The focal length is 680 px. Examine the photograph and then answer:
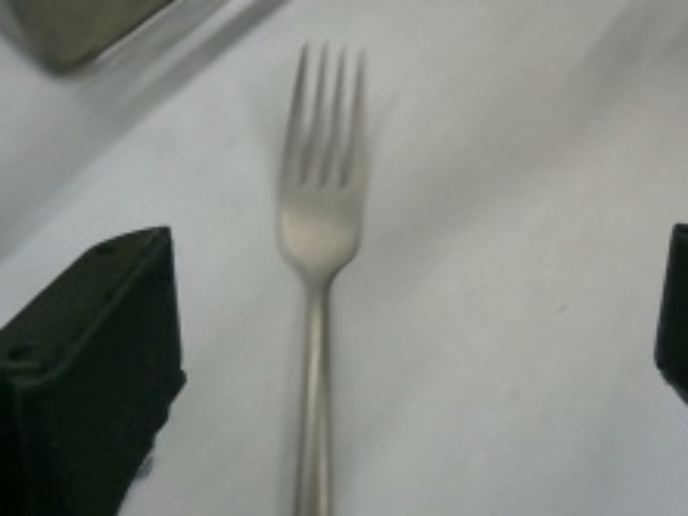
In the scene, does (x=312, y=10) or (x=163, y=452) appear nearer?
(x=163, y=452)

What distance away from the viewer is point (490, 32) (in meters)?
0.23

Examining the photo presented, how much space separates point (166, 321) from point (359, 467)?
3.62 inches

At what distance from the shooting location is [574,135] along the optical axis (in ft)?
0.71

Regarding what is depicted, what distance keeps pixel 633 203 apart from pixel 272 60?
4.86 inches

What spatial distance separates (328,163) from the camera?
20.2cm

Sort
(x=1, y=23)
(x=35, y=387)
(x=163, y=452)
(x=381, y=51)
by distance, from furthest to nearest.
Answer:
(x=381, y=51)
(x=1, y=23)
(x=163, y=452)
(x=35, y=387)

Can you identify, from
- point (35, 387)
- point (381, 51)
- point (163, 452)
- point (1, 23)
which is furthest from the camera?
point (381, 51)

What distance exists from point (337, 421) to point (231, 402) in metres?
0.03

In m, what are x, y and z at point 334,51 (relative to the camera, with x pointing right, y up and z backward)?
(-0.003, 0.068, -0.217)

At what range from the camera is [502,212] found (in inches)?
8.03

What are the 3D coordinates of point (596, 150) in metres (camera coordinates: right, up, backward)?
(0.082, 0.035, -0.216)

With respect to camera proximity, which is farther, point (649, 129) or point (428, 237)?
point (649, 129)

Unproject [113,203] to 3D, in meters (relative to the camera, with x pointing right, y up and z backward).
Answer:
(-0.064, 0.015, -0.190)

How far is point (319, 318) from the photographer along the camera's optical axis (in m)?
0.18

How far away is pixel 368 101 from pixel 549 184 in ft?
0.21

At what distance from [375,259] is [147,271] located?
0.11 metres

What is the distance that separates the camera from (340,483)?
0.17 metres

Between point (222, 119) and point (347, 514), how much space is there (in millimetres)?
116

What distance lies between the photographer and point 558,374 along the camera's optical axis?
18.8 centimetres

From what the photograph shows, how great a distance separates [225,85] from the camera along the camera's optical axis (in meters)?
0.21

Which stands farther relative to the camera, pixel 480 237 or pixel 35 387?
pixel 480 237

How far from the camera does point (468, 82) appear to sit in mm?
219
